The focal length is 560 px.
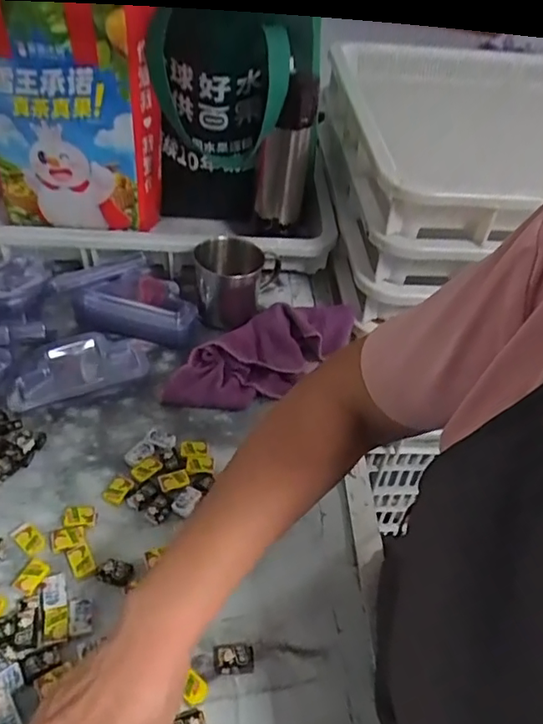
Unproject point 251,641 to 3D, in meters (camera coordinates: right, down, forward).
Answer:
(-0.016, 0.212, 0.428)

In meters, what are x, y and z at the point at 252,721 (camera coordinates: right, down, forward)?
(-0.013, 0.250, 0.392)

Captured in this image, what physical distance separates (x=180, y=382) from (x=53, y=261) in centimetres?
28.2

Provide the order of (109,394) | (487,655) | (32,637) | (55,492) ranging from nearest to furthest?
(487,655) < (32,637) < (55,492) < (109,394)

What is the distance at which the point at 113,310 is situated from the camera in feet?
2.148

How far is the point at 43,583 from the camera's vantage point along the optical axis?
44.1 centimetres

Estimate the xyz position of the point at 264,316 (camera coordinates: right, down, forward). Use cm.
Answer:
(-0.8, -5.3, 65.9)

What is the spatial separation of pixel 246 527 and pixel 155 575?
6.3 centimetres

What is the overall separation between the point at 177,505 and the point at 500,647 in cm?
31.4

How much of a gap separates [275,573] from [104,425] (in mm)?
227

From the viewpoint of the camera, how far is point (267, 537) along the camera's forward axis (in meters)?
0.372

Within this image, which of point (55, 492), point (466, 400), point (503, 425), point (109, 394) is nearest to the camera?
point (503, 425)

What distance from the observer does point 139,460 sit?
529mm

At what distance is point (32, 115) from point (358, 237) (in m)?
0.412

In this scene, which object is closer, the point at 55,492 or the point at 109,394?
the point at 55,492

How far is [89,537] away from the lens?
1.550ft

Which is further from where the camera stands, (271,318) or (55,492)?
(271,318)

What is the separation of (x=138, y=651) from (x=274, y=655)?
13.7cm

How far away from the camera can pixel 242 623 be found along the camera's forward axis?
1.431ft

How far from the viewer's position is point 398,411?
1.183ft

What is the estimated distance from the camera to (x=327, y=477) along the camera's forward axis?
397 millimetres

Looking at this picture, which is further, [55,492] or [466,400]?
[55,492]

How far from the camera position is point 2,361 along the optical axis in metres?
0.591
